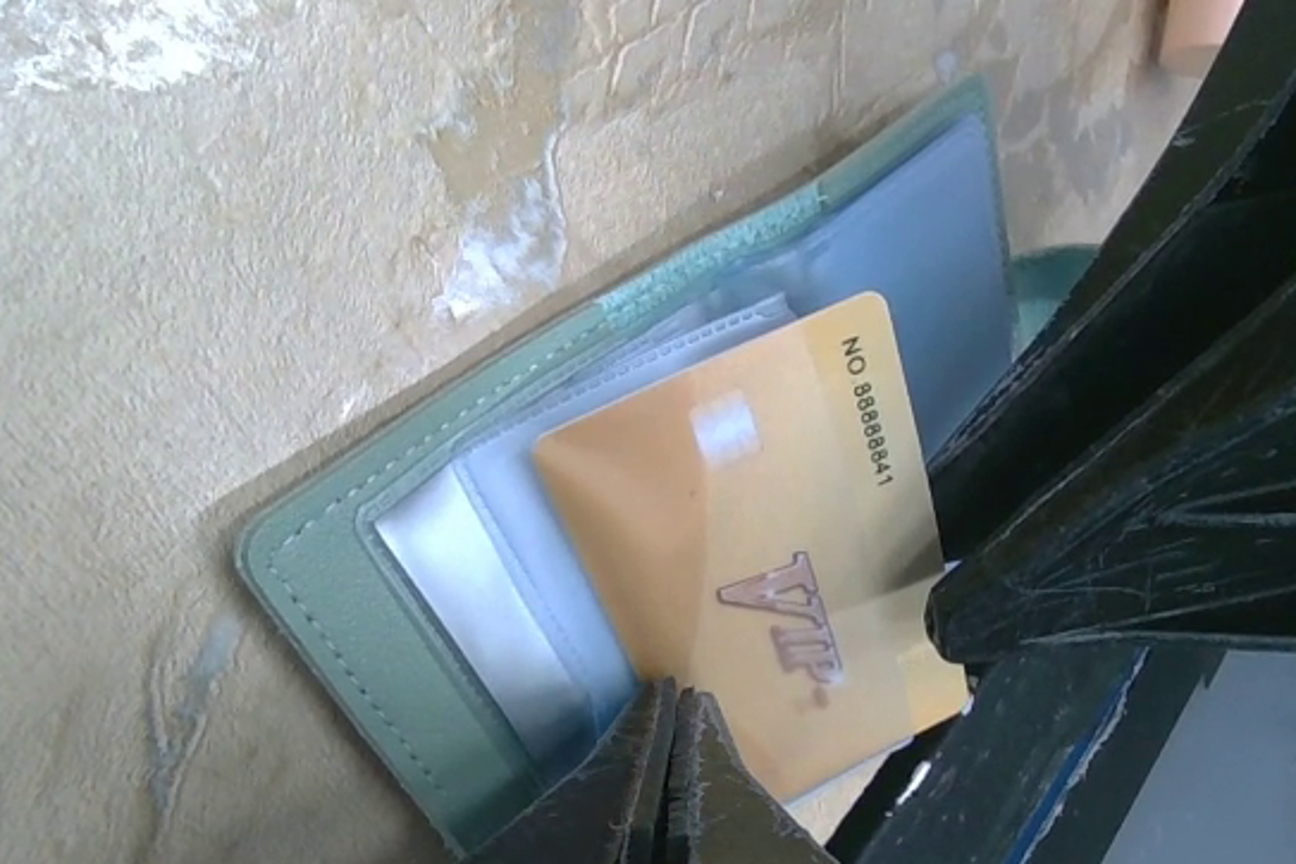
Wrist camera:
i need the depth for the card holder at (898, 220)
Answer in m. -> ~0.160 m
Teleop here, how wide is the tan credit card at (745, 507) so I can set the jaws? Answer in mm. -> ~54 mm
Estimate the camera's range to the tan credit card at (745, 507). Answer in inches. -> ~5.5 in
